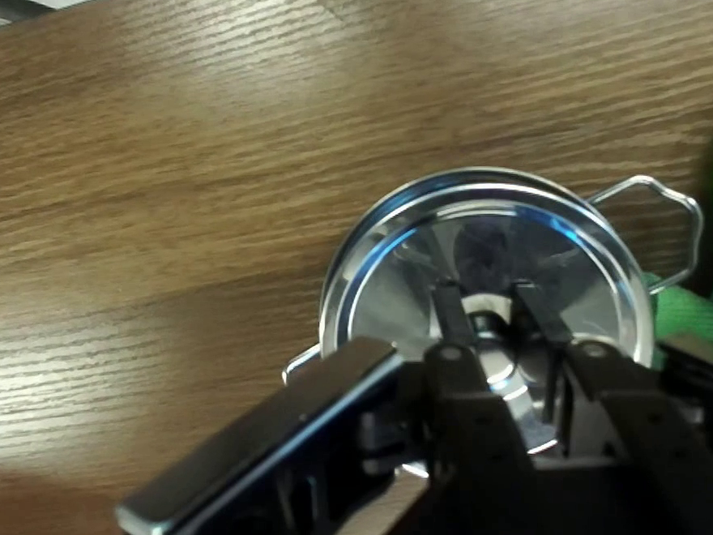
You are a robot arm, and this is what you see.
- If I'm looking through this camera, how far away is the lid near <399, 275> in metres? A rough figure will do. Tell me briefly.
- 0.18 metres, roughly.
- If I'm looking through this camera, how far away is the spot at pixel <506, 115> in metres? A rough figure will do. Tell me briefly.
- 0.20 metres, roughly.
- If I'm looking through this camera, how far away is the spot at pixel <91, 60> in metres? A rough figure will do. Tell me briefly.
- 0.23 metres, roughly.
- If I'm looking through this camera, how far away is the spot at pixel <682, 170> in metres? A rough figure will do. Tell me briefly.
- 0.20 metres, roughly.
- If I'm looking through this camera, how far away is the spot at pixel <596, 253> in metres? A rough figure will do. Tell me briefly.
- 0.17 metres, roughly.
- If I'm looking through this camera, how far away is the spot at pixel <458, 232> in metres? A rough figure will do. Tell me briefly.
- 0.18 metres, roughly.
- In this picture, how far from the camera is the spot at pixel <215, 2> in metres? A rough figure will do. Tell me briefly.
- About 0.21 metres.
